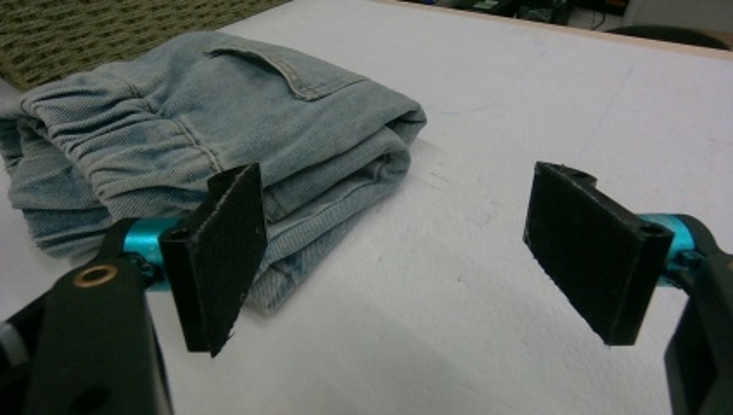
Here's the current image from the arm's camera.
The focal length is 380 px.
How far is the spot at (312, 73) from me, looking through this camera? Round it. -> 21 cm.
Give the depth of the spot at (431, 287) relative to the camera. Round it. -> 17 cm.
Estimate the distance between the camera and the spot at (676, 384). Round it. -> 7 cm.
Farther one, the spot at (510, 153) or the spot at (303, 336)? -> The spot at (510, 153).
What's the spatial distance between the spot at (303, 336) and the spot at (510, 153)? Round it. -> 17 cm.
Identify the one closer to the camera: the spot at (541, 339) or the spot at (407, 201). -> The spot at (541, 339).
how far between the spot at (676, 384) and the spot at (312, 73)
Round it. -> 20 cm.
